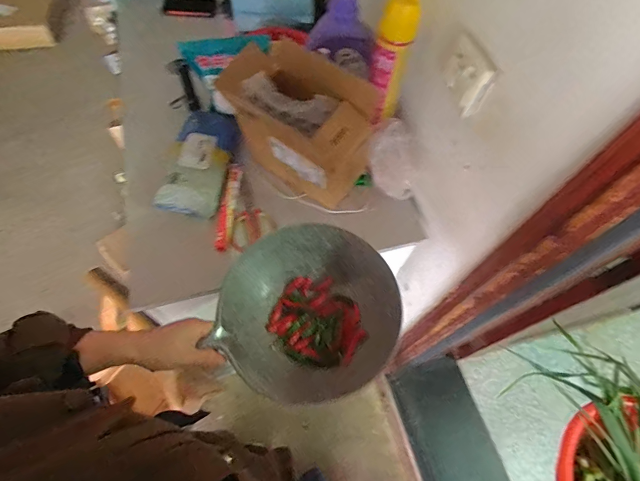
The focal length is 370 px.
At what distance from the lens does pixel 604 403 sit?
0.50 meters

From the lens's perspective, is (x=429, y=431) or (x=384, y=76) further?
(x=429, y=431)

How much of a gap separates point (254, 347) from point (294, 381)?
2.84 inches

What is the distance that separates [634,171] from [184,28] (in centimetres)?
123.9

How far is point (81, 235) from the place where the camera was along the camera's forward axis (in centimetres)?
153.6

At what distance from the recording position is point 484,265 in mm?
623

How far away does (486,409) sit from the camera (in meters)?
1.33

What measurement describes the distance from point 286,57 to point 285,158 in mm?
217

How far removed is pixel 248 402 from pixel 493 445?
84.7cm

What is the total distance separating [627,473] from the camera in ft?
1.55

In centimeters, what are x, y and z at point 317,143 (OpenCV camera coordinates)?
(-0.5, -16.9, 63.8)

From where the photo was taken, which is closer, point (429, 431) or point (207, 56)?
point (207, 56)

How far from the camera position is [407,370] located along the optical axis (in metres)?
1.35

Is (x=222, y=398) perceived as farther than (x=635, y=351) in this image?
No

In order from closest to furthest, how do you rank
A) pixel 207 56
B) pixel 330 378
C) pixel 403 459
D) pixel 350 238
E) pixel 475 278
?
pixel 330 378
pixel 350 238
pixel 475 278
pixel 207 56
pixel 403 459

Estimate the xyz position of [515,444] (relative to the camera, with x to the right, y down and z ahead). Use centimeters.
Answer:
(67.5, 70.3, 126.4)

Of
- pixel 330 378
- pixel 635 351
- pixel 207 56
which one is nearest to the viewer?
pixel 330 378

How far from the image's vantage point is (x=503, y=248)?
0.56 metres

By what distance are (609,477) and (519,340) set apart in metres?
0.94

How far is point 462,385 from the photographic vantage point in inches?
51.66

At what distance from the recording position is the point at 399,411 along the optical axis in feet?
4.32

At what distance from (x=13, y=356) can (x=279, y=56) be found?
0.67 metres

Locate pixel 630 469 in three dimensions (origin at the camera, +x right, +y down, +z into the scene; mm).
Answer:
(401, 295, 472)
